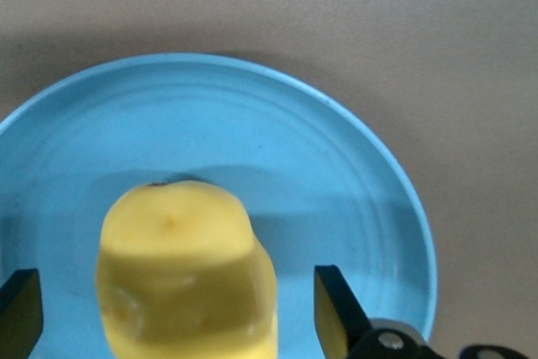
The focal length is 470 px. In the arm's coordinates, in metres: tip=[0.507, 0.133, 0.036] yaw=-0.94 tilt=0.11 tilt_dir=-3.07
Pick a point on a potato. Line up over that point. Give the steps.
Potato: pixel (185, 283)
Spot straight below the gripper: (178, 281)
Gap right in the picture ≈ 0.004 m
Gap up in the picture ≈ 0.013 m
Picture right, in the arm's axes = (cos(yaw), sin(yaw)) = (cos(-0.94), sin(-0.94)) = (0.590, -0.808)
Picture up, in the arm's axes = (-sin(yaw), cos(yaw)) = (0.808, 0.590)
Move = gap right * picture right + gap up * picture up = 0.004 * (0.590, -0.808) + 0.013 * (0.808, 0.590) = (0.013, 0.004) m
Goal = tip + move = (0.507, 0.133) + (0.013, 0.004) = (0.520, 0.137) m
Length of the move = sqrt(0.013^2 + 0.004^2) = 0.014 m
Lined up already (within 0.02 m)? 0.014 < 0.02, so yes
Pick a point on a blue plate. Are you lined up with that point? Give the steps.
Blue plate: pixel (49, 148)
Spot straight below the gripper: (178, 281)
Gap right in the picture ≈ -0.053 m
Gap up in the picture ≈ 0.041 m
Picture right, in the arm's axes = (cos(yaw), sin(yaw)) = (cos(-0.94), sin(-0.94)) = (0.590, -0.808)
Picture up, in the arm's axes = (-sin(yaw), cos(yaw)) = (0.808, 0.590)
Move = gap right * picture right + gap up * picture up = -0.053 * (0.590, -0.808) + 0.041 * (0.808, 0.590) = (0.002, 0.067) m
Goal = tip + move = (0.507, 0.133) + (0.002, 0.067) = (0.509, 0.200) m
Length of the move = sqrt(0.002^2 + 0.067^2) = 0.067 m
Lined up (within 0.02 m)? 0.067 >= 0.02, so no
